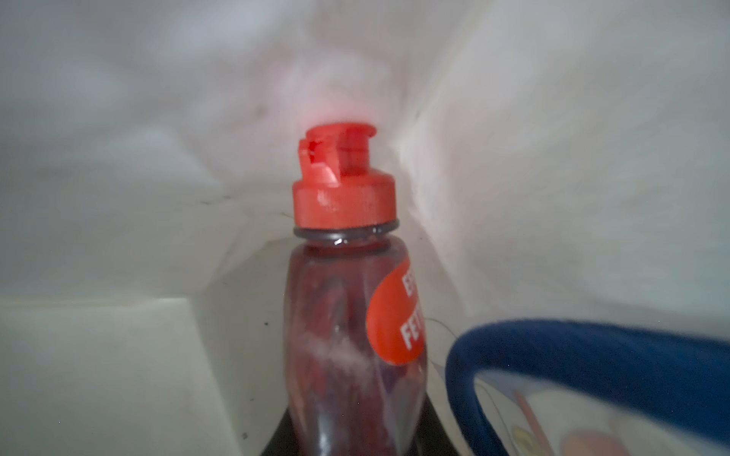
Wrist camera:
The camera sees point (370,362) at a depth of 5.6cm.
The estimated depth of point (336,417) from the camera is 5.6cm.
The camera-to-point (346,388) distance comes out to 5.6cm.
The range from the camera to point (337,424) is 5.6cm.
